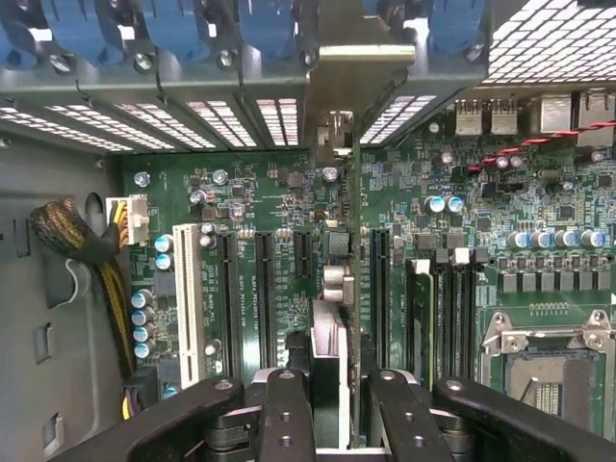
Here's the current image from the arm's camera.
Q: Can you tell how far the spot at x=157, y=121 is from the camera in mm?
A: Depth: 131 mm.
Q: What distance is there between the spot at x=157, y=121 and the spot at x=489, y=356 in mm?
A: 204 mm or so.
Q: The spot at x=153, y=357 and the spot at x=484, y=33: which one is nearer to the camera?
A: The spot at x=484, y=33 is nearer.
Q: How big is the depth gap between the spot at x=435, y=357 and the spot at x=152, y=143 in mm?
A: 35 mm more distance.
